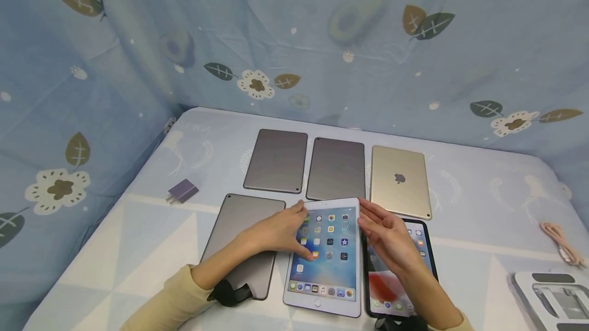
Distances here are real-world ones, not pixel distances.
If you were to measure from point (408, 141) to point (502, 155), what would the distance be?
0.28 meters

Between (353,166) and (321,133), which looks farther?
(321,133)

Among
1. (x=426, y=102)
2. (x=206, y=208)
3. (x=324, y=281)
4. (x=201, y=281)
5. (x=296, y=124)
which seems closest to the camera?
(x=201, y=281)

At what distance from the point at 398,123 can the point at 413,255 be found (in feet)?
1.33

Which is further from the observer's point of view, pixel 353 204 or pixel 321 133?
pixel 321 133

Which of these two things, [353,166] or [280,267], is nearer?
[280,267]

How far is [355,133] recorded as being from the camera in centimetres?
61.1

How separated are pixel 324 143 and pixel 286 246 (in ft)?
1.07

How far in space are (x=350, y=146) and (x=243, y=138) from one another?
285mm

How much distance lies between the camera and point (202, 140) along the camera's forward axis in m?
0.58

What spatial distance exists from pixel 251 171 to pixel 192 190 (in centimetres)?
13.2

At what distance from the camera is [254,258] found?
0.40m

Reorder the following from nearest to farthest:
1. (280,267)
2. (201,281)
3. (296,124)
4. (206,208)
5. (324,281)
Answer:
(201,281), (324,281), (280,267), (206,208), (296,124)

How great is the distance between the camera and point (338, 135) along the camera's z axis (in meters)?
0.60

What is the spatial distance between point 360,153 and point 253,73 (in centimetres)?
34.5

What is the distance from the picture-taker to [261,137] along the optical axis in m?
0.58

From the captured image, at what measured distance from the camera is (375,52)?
427 millimetres

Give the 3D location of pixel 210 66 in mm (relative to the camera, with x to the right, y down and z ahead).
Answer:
(-205, -262, 519)

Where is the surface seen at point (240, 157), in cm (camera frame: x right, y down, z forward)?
(-14.0, -2.2, 54.0)

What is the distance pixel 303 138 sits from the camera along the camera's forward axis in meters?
0.59

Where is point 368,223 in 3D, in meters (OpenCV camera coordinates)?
(0.112, 0.100, 0.339)

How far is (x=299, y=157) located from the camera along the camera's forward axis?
0.55m

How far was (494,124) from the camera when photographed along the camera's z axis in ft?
1.73
